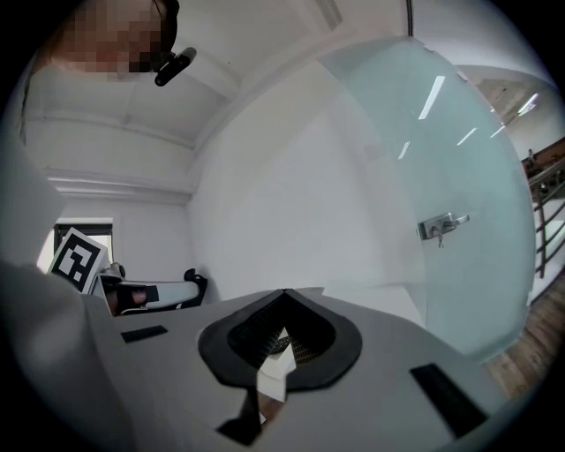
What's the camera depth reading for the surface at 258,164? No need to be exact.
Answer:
3 feet
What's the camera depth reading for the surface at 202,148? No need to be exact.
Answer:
6 feet
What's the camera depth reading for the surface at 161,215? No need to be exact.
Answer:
5 feet
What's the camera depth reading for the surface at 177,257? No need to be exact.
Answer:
5 feet
